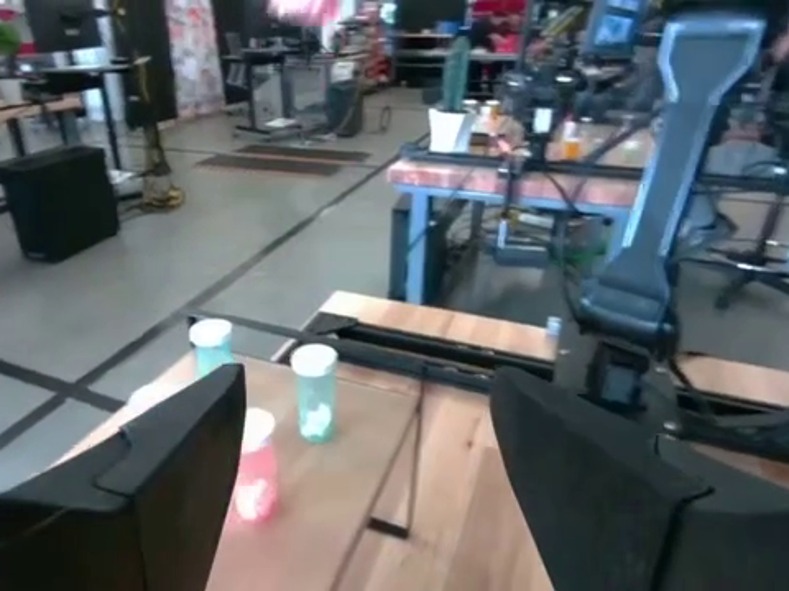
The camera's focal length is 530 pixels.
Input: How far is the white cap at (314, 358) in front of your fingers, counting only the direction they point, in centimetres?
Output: 20.4 cm
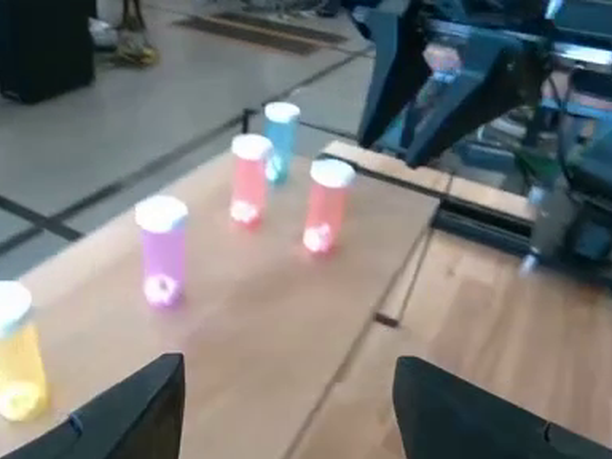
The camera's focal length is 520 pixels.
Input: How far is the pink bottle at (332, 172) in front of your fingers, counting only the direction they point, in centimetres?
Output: 25.0 cm
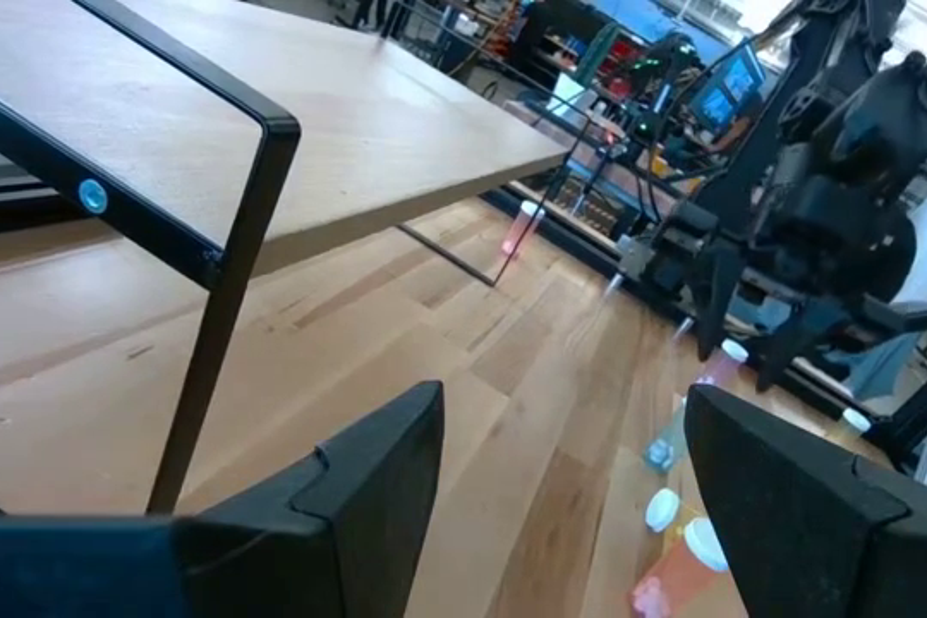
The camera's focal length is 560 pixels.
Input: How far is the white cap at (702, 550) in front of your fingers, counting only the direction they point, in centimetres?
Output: 11.8 cm
